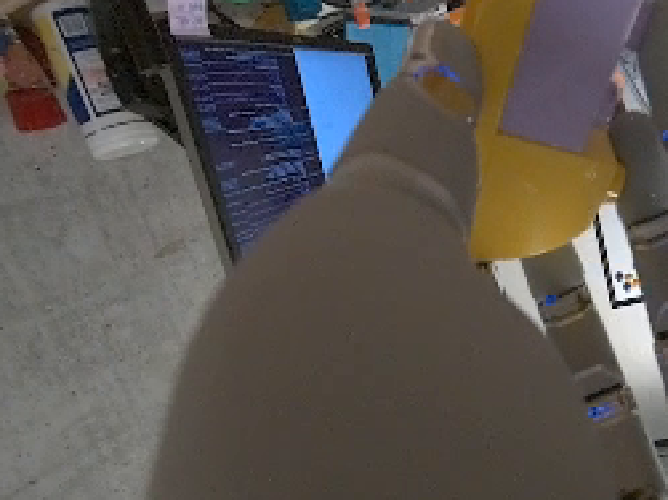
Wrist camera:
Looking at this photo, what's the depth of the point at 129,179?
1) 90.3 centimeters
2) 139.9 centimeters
2) 139.9 centimeters
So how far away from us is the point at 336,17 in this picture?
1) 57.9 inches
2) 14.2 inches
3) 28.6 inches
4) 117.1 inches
1) 57.9 inches
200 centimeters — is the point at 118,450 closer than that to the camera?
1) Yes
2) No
1) Yes
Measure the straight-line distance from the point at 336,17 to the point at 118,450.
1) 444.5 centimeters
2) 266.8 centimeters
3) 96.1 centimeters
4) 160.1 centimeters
3) 96.1 centimeters
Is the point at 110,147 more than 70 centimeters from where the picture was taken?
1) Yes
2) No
1) Yes
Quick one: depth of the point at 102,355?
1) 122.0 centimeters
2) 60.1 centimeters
1) 122.0 centimeters
